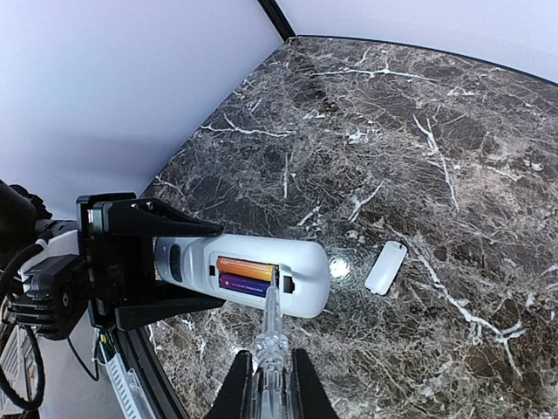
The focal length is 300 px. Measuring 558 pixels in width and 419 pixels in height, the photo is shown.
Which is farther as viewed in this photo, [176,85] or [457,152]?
[176,85]

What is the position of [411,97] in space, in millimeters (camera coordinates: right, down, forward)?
(222, -177, 412)

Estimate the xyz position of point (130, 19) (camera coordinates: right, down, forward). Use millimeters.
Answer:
(-311, -421, 519)

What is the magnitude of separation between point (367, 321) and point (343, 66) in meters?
0.469

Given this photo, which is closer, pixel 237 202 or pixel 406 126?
pixel 406 126

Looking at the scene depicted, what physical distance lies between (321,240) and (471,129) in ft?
0.849

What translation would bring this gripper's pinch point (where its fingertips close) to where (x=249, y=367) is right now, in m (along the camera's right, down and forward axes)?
(-0.006, -0.006, -0.015)

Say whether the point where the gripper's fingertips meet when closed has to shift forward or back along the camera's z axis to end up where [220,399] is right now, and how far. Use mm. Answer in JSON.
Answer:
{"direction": "back", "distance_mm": 30}

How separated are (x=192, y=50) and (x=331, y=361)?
70.1 cm

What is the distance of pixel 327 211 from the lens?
15.46 inches

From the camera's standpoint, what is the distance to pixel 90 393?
43.8 cm

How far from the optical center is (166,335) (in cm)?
42.0

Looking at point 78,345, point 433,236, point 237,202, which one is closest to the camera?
point 433,236

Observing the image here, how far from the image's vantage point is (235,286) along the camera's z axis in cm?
18.1

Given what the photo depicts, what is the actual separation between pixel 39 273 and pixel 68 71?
593 millimetres

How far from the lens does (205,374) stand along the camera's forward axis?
35.5 centimetres

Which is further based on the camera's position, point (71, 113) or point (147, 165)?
point (147, 165)

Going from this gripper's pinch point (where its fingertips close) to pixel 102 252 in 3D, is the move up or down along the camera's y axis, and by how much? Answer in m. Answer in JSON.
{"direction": "up", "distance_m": 0.023}

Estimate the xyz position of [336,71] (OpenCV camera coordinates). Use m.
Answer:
(0.130, -0.273, 0.535)

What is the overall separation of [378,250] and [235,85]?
2.003ft

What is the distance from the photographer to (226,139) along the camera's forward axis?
0.600 m

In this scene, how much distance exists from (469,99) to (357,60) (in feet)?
0.805

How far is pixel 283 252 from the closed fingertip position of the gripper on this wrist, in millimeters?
78

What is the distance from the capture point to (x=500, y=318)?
0.222m

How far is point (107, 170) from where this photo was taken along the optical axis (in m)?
0.642

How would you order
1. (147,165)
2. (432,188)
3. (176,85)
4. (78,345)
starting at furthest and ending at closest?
(147,165) → (176,85) → (78,345) → (432,188)

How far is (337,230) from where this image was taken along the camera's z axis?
0.370 meters
